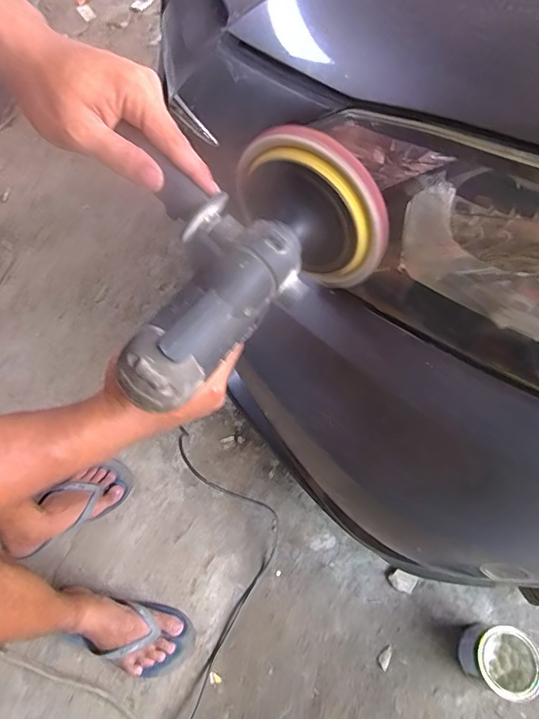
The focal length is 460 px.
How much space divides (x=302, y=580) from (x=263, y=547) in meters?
0.105

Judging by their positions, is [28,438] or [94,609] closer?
[28,438]

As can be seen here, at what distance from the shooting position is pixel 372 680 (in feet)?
2.983

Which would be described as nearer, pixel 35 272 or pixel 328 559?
pixel 328 559

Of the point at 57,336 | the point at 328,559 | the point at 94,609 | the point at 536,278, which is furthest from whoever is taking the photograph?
the point at 57,336

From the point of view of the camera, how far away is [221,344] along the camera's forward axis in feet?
1.097

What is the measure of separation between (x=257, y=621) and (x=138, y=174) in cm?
92.5

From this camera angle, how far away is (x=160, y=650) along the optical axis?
3.032 feet

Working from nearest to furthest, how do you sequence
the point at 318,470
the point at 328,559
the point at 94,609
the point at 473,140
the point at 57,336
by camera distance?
the point at 473,140
the point at 318,470
the point at 94,609
the point at 328,559
the point at 57,336

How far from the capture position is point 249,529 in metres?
1.042

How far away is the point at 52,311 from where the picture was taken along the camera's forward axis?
1.306 meters

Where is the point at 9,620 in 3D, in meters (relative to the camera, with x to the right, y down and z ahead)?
(-0.366, 0.367, 0.668)

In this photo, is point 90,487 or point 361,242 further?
point 90,487

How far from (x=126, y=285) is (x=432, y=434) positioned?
3.733ft

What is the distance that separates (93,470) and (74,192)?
982mm

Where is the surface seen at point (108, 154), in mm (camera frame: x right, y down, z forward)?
(-115, -147, 329)

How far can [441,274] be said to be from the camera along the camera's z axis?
45.7cm

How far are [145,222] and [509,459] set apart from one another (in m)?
1.332

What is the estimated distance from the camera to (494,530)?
1.422ft

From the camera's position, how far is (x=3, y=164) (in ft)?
5.227

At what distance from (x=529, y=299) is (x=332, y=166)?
22.9cm

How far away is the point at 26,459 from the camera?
343mm

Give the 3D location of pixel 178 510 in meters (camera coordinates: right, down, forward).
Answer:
(-0.208, 0.346, 1.077)
